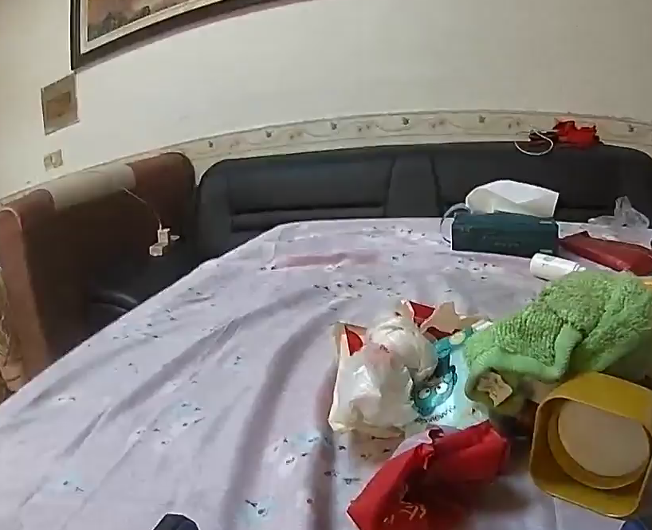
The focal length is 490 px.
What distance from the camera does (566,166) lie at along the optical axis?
1559mm

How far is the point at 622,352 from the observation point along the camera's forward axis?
0.21 m

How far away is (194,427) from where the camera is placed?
319 millimetres

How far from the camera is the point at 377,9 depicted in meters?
1.82

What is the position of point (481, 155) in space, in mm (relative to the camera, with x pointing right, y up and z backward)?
(537, 409, -1673)

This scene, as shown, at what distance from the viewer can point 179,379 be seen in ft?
1.29

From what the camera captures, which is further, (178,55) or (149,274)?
(178,55)

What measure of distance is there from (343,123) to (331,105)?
0.314ft

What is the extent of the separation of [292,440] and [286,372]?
9.6 centimetres

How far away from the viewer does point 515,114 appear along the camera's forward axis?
69.53 inches

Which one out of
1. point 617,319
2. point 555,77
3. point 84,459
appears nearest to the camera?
point 617,319

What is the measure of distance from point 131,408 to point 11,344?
1526mm

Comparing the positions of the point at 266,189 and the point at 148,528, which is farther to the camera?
the point at 266,189

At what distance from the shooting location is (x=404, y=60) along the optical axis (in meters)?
1.85

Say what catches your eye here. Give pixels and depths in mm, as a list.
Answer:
- yellow square container (598, 445): 206 mm
- crumpled red wrapper (426, 484): 208 mm
- white plastic bag (382, 373): 243 mm
- green towel (574, 325): 223 mm

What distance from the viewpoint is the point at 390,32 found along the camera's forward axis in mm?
1836

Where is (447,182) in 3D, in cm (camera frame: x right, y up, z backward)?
(41.5, 29.9, -168.0)

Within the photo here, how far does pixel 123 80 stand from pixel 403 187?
158.2cm
